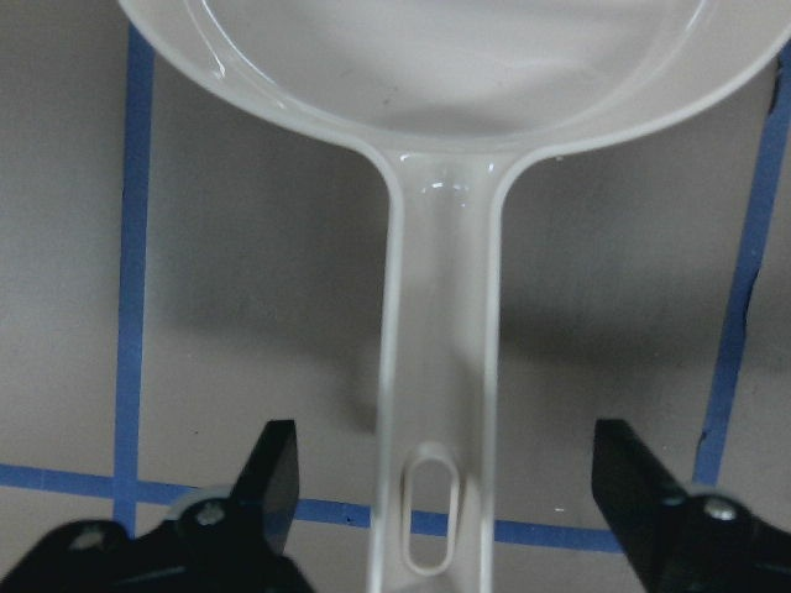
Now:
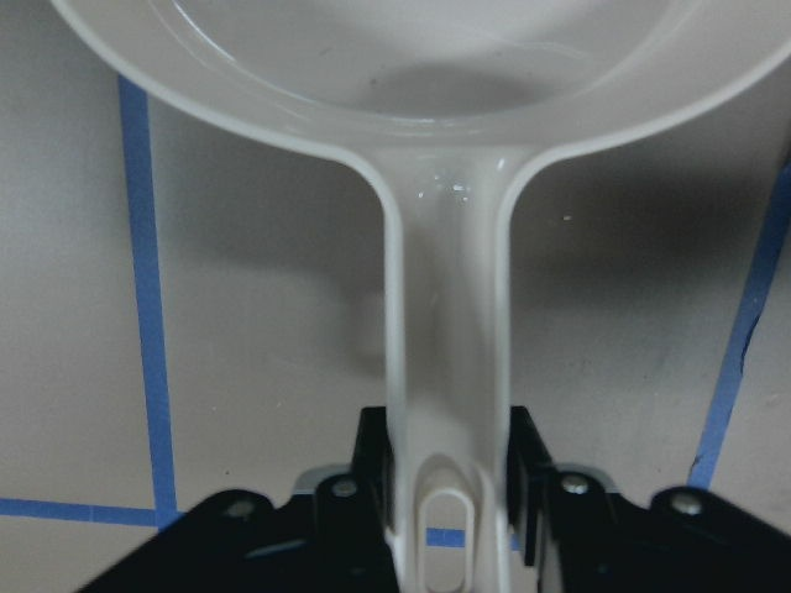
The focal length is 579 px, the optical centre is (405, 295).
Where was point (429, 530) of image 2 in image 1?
[414, 510]
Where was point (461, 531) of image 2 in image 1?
[444, 513]
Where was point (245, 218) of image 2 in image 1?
[238, 150]
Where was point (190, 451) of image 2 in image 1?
[159, 408]
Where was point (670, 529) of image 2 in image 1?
on the gripper
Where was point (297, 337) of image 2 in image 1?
[281, 280]
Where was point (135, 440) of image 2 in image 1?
[101, 393]
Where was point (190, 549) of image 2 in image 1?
on the gripper
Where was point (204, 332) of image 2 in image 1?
[186, 271]
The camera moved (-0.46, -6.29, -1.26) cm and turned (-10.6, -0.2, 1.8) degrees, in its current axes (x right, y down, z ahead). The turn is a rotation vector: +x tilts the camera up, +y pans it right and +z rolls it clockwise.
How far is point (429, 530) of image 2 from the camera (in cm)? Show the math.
In image 1: (414, 510)
Lens distortion: small
Corrected for the turn = (414, 510) rotated by (10.6, 0.2, -1.8) degrees = (420, 394)
Parallax in y = 394 − 530 = -136 px
Pixels from centre = 394 − 295 = 99 px
Depth = (focal length × move down − pixels from centre × move ahead) ÷ parallax = (579 × (-6.29) − 99 × (-1.26)) ÷ (-136) = (-3641.91 − (-124.74)) ÷ (-136) = -3517.17 ÷ (-136) = 25.9 cm
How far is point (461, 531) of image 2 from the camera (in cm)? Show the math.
In image 1: (444, 513)
Lens distortion: small
Corrected for the turn = (444, 513) rotated by (10.6, 0.2, -1.8) degrees = (449, 396)
Parallax in y = 396 − 531 = -135 px
Pixels from centre = 396 − 295 = 101 px
Depth = (focal length × move down − pixels from centre × move ahead) ÷ parallax = (579 × (-6.29) − 101 × (-1.26)) ÷ (-135) = (-3641.91 − (-127.26)) ÷ (-135) = -3514.65 ÷ (-135) = 26.0 cm
